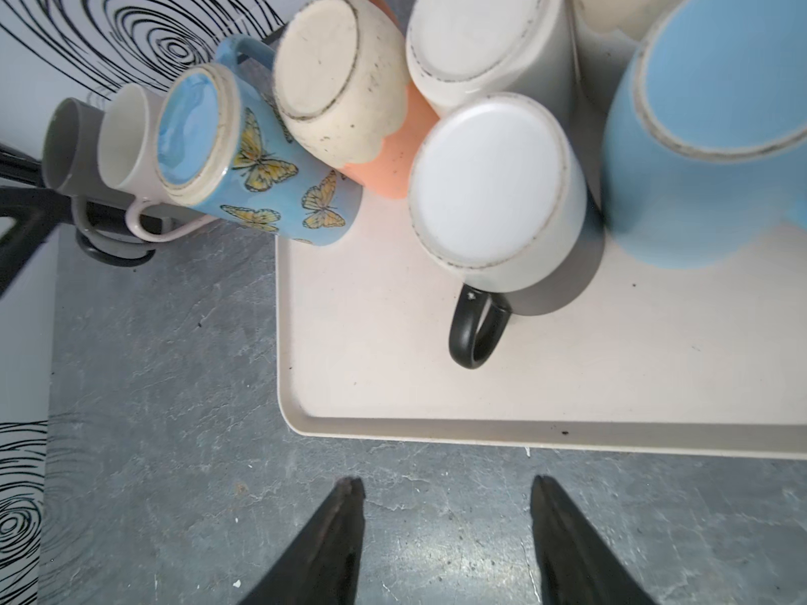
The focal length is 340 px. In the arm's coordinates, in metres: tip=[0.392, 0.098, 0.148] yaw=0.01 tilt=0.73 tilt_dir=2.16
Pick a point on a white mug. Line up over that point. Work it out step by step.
White mug: pixel (482, 47)
Where the gripper would land: (536, 411)
Offset right in the picture ≈ -0.001 m
Offset up in the picture ≈ 0.169 m
Picture right, in the arm's axes = (cos(yaw), sin(yaw)) = (cos(0.01), sin(0.01)) = (1.000, 0.010)
Picture up, in the arm's axes = (-sin(yaw), cos(yaw)) = (-0.010, 1.000)
Move = offset right · picture right + offset up · picture up = -0.001 · (1.000, 0.010) + 0.169 · (-0.010, 1.000) = (-0.003, 0.169) m
New position = tip + move = (0.392, 0.098) + (-0.003, 0.169) = (0.389, 0.267) m
Length of the move = √((-0.003)² + 0.169²) = 0.169 m
Lined up before moving (within 0.02 m)? 0.169 ≥ 0.02, so no
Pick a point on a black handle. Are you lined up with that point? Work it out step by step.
Black handle: pixel (475, 335)
Where the gripper would land: (536, 411)
Offset right in the picture ≈ -0.018 m
Offset up in the picture ≈ 0.044 m
Picture right, in the arm's axes = (cos(yaw), sin(yaw)) = (cos(0.01), sin(0.01)) = (1.000, 0.010)
Picture up, in the arm's axes = (-sin(yaw), cos(yaw)) = (-0.010, 1.000)
Move = offset right · picture right + offset up · picture up = -0.018 · (1.000, 0.010) + 0.044 · (-0.010, 1.000) = (-0.018, 0.044) m
New position = tip + move = (0.392, 0.098) + (-0.018, 0.044) = (0.374, 0.142) m
Length of the move = √((-0.018)² + 0.044²) = 0.048 m
Lined up (within 0.02 m)? 0.048 ≥ 0.02, so no
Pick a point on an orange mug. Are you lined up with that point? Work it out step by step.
Orange mug: pixel (358, 116)
Where the gripper would land: (536, 411)
Offset right in the picture ≈ -0.072 m
Offset up in the picture ≈ 0.156 m
Picture right, in the arm's axes = (cos(yaw), sin(yaw)) = (cos(0.01), sin(0.01)) = (1.000, 0.010)
Picture up, in the arm's axes = (-sin(yaw), cos(yaw)) = (-0.010, 1.000)
Move = offset right · picture right + offset up · picture up = -0.072 · (1.000, 0.010) + 0.156 · (-0.010, 1.000) = (-0.074, 0.155) m
New position = tip + move = (0.392, 0.098) + (-0.074, 0.155) = (0.318, 0.253) m
Length of the move = √((-0.074)² + 0.155²) = 0.172 m
Lined up (within 0.02 m)? 0.172 ≥ 0.02, so no
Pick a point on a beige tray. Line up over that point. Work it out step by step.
Beige tray: pixel (741, 358)
Where the gripper would land: (536, 411)
Offset right in the picture ≈ 0.105 m
Offset up in the picture ≈ 0.032 m
Picture right, in the arm's axes = (cos(yaw), sin(yaw)) = (cos(0.01), sin(0.01)) = (1.000, 0.010)
Picture up, in the arm's axes = (-sin(yaw), cos(yaw)) = (-0.010, 1.000)
Move = offset right · picture right + offset up · picture up = 0.105 · (1.000, 0.010) + 0.032 · (-0.010, 1.000) = (0.105, 0.033) m
New position = tip + move = (0.392, 0.098) + (0.105, 0.033) = (0.497, 0.131) m
Length of the move = √(0.105² + 0.033²) = 0.110 m
Lined up before moving (within 0.02 m)? 0.110 ≥ 0.02, so no
